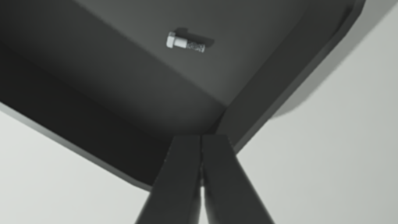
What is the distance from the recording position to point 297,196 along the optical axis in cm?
26.2

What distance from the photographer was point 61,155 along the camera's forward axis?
244mm

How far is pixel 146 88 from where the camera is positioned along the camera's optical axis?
0.215 meters

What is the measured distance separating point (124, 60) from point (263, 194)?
0.177 m

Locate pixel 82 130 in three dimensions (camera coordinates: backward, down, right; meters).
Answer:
(-0.183, 0.012, -0.079)

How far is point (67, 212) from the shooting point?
271 millimetres

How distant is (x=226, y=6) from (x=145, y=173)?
5.14 inches

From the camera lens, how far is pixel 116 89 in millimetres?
215

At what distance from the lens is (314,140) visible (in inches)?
9.34

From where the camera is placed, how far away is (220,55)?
204 mm

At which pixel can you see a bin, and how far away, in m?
[118,60], 0.206 m

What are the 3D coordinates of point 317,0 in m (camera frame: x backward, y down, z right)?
(-0.177, -0.074, 0.079)

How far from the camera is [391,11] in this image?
0.194m

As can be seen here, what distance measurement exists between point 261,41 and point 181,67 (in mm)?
64

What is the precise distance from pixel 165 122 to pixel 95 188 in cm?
9.9

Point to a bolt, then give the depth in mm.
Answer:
(183,42), 193 mm
